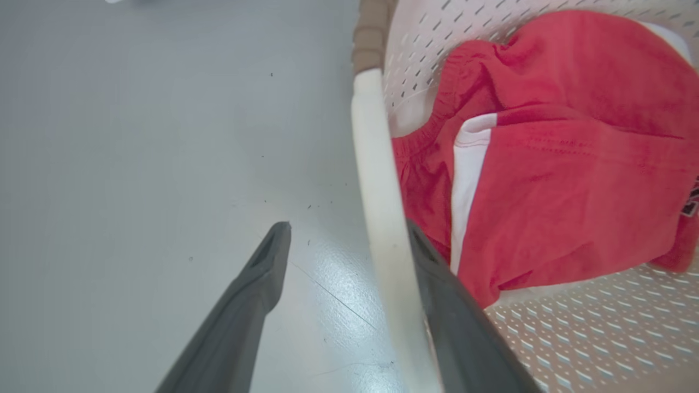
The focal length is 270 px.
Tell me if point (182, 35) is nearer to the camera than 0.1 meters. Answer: no
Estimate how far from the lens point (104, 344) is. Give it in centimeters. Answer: about 24.8 centimeters
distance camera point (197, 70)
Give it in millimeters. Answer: about 225 millimeters
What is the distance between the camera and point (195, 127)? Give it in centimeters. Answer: about 22.9 centimeters
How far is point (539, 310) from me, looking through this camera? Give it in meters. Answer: about 0.179 meters
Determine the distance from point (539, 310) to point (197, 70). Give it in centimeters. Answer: about 32.3 centimeters
